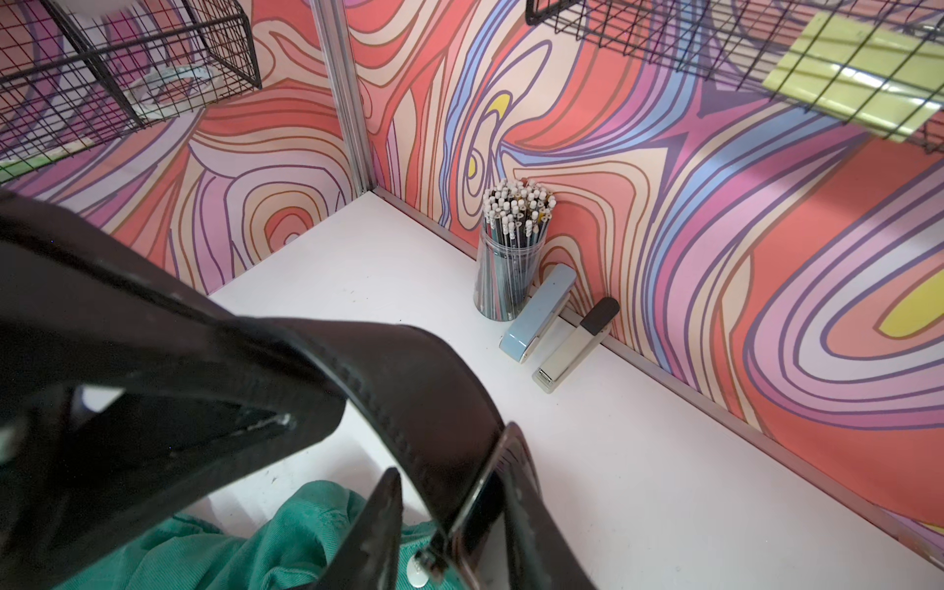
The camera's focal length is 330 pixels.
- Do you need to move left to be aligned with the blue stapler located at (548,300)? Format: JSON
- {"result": false}
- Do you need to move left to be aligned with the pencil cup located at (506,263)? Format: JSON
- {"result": false}
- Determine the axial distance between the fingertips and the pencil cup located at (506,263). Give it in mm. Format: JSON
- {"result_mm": 339}
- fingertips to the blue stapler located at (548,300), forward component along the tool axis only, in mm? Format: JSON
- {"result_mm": 358}
